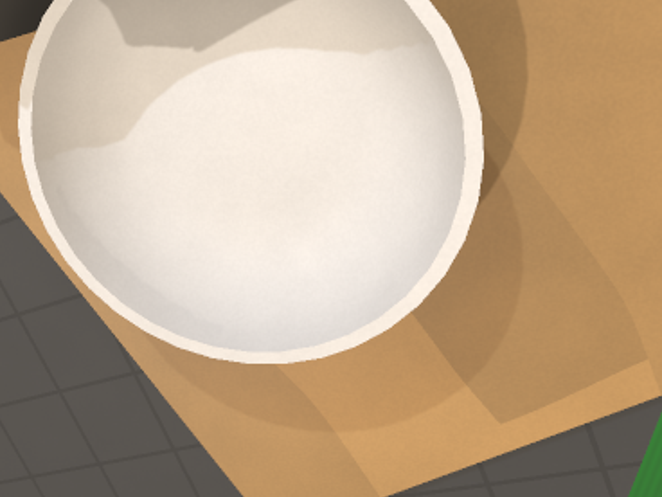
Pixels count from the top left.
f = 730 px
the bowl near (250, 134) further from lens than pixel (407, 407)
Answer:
no
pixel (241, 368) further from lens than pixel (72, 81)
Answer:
yes
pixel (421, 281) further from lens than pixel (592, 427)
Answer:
no
